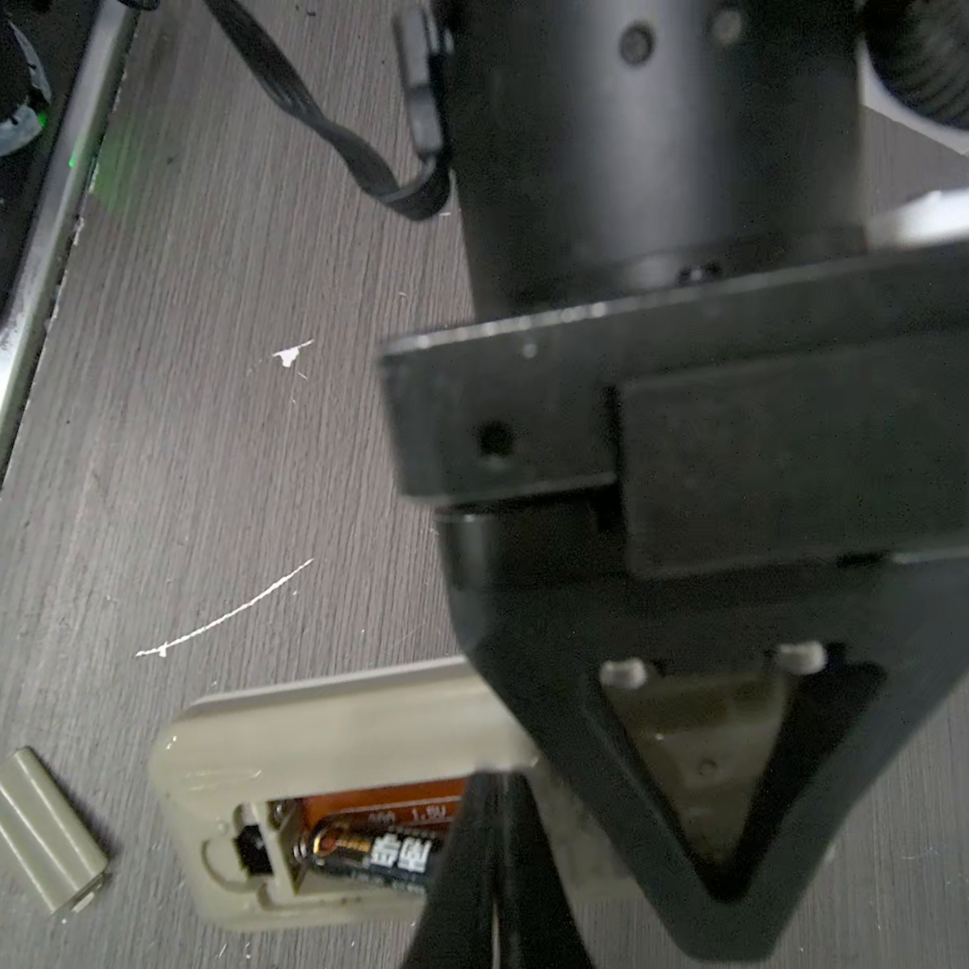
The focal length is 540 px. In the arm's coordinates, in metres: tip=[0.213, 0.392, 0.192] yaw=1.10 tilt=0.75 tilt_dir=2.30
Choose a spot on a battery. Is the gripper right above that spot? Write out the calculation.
Battery: pixel (385, 856)
Spot straight below the gripper: (369, 684)
Offset right in the image ≈ -0.015 m (as if seen from straight overhead; perspective puts the point's pixel right of the landing spot)
Offset up in the image ≈ -0.013 m
Image right, in the arm's axes = (cos(yaw), sin(yaw)) = (cos(1.10), sin(1.10)) = (0.454, 0.891)
Image up, in the arm's axes = (-sin(yaw), cos(yaw)) = (-0.891, 0.454)
Move = offset right × image right + offset up × image up = -0.015 × (0.454, 0.891) + (-0.013) × (-0.891, 0.454) = (0.005, -0.019) m
Target = tip + move = (0.213, 0.392) + (0.005, -0.019) = (0.218, 0.373) m
Length of the move = √(0.005² + (-0.019)²) = 0.01965 m
Lined up (within 0.02 m)? 0.01965 < 0.02, so yes
